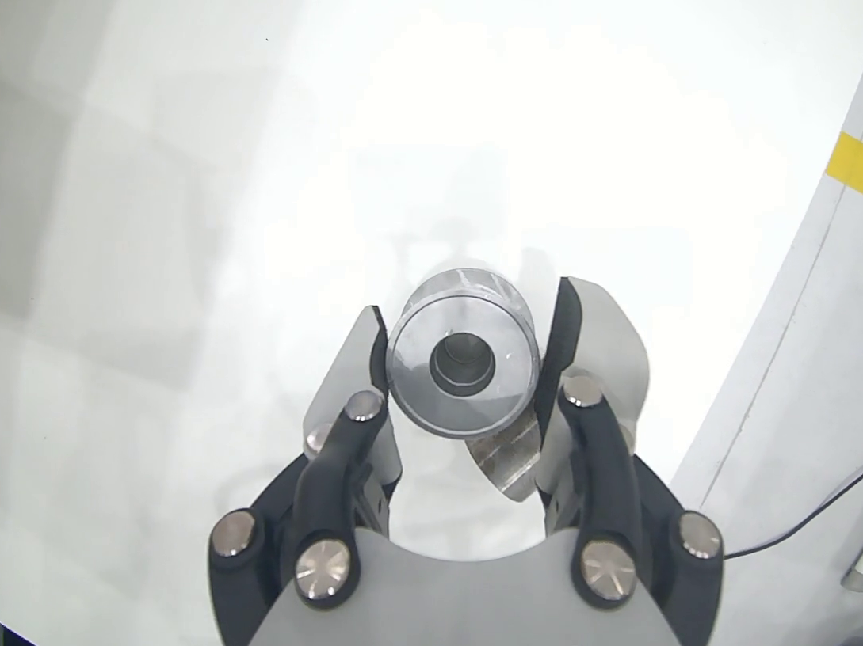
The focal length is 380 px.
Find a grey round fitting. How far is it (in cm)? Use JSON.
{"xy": [461, 353], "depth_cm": 12.3}
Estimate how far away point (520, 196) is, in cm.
17.0
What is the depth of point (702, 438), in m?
0.722
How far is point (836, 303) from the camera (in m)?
0.712
